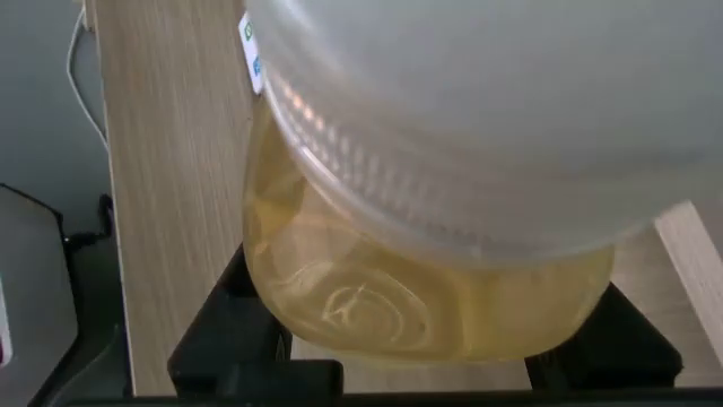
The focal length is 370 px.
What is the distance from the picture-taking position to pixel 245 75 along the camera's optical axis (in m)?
0.41

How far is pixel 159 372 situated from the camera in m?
0.28

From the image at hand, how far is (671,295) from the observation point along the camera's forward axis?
10.36 inches

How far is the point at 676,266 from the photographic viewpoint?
25.9 centimetres

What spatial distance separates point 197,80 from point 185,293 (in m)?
0.21

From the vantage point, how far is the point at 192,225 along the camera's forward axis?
0.33 meters

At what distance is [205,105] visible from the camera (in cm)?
37.3

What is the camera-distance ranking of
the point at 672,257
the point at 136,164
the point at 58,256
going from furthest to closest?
the point at 58,256 > the point at 136,164 > the point at 672,257

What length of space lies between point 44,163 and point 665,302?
45.70 inches

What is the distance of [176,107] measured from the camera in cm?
35.5

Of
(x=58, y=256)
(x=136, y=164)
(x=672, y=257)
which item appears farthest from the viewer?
(x=58, y=256)

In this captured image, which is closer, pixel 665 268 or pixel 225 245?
pixel 665 268

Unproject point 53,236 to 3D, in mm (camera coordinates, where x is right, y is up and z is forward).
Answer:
(-690, -78, 816)

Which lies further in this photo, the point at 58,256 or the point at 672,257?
the point at 58,256

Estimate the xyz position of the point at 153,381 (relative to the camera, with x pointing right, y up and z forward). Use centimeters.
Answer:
(-15.7, -13.5, 27.3)

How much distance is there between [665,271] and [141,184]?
416 millimetres

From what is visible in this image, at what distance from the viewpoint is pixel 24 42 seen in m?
0.95

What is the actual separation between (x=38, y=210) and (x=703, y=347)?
3.671 ft

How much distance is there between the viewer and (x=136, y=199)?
30.8 centimetres

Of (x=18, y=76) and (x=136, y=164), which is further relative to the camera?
(x=18, y=76)

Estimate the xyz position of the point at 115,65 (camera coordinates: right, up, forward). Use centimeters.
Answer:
(-22.8, 12.6, 33.8)

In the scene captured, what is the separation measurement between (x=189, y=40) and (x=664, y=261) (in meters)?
0.47

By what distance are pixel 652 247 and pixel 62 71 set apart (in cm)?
128.2
